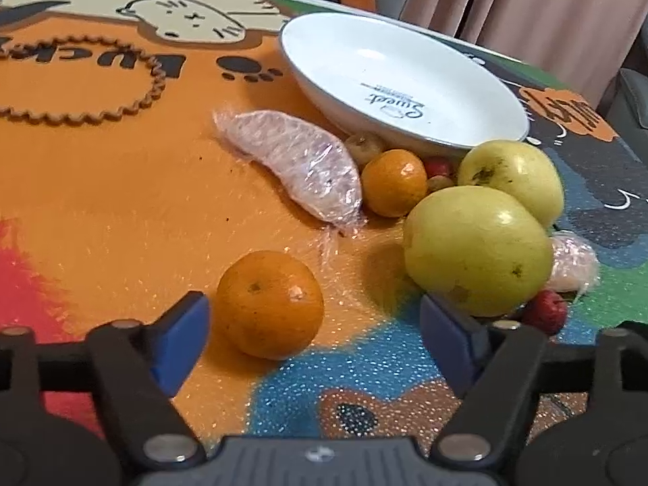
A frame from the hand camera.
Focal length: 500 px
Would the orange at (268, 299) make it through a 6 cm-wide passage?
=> Yep.
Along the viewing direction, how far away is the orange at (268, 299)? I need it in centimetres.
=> 18.1 cm.
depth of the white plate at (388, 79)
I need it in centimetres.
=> 43.0 cm.
